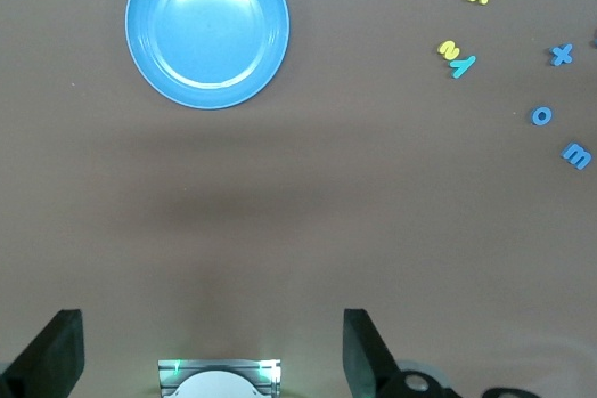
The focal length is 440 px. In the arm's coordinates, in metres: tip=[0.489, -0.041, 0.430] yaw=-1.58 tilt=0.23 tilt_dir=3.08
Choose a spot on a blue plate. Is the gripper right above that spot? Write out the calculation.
Blue plate: pixel (206, 25)
Going straight down, the gripper lands at: (238, 98)
Offset right in the picture ≈ -0.038 m
Offset up in the picture ≈ 0.090 m
Picture right, in the arm's axes = (cos(yaw), sin(yaw)) = (cos(-1.58), sin(-1.58)) = (-0.009, -1.000)
Picture up, in the arm's axes = (-sin(yaw), cos(yaw)) = (1.000, -0.009)
Move = offset right * picture right + offset up * picture up = -0.038 * (-0.009, -1.000) + 0.090 * (1.000, -0.009) = (0.090, 0.037) m
Target = tip + move = (0.489, -0.041) + (0.090, 0.037) = (0.579, -0.004) m
Distance to move = sqrt(0.090^2 + 0.037^2) = 0.097 m
Lined up (within 0.02 m)? 0.097 >= 0.02, so no
